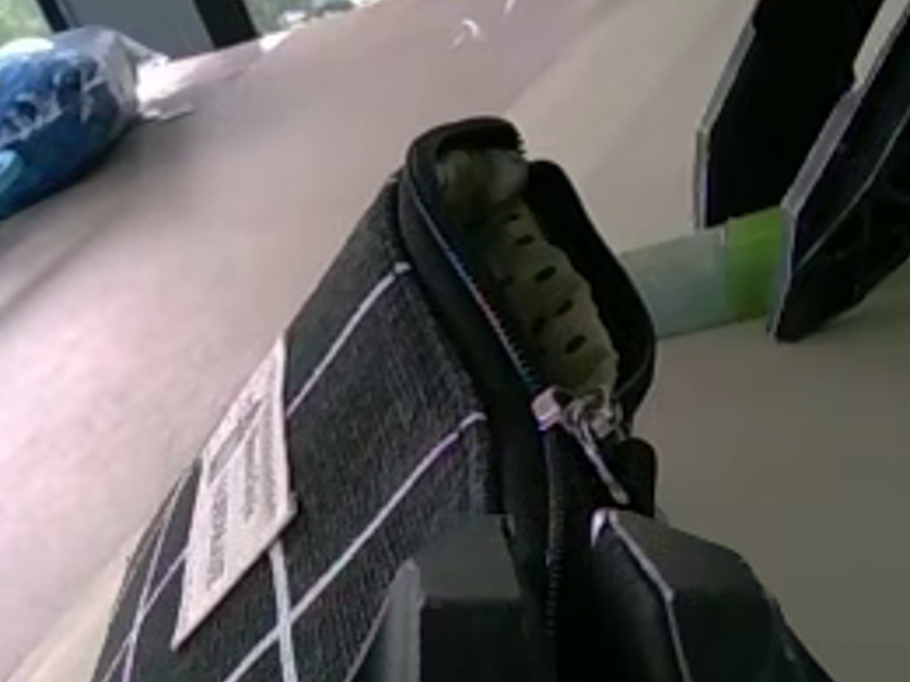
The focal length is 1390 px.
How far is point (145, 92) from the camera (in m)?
0.797
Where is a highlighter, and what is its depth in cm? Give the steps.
Pixel: (715, 278)
Edges: (699, 231), (727, 322)
Size in pixels = sqrt((727 - 699)**2 + (322 - 231)**2) = 95 px
Actual size ~ 2.0 cm
Distance from the camera = focal length * actual size / size in pixels = 1390 * 2.0 / 95 = 29.3 cm
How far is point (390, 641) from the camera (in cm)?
7.7
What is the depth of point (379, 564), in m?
0.140
